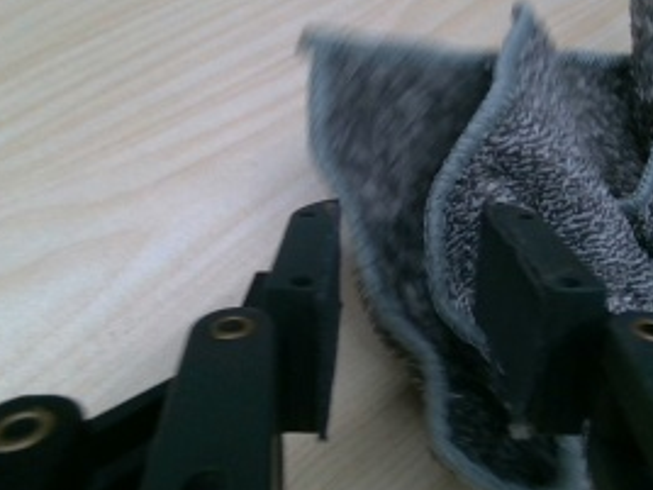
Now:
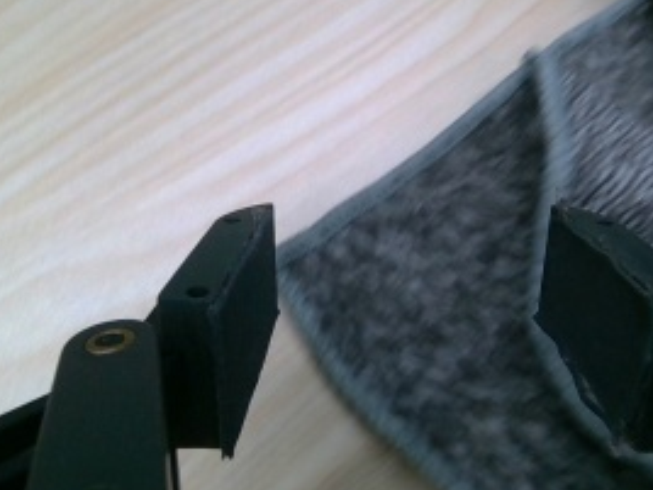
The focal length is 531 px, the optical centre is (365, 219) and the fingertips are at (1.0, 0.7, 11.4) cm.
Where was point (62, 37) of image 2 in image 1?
[40, 28]
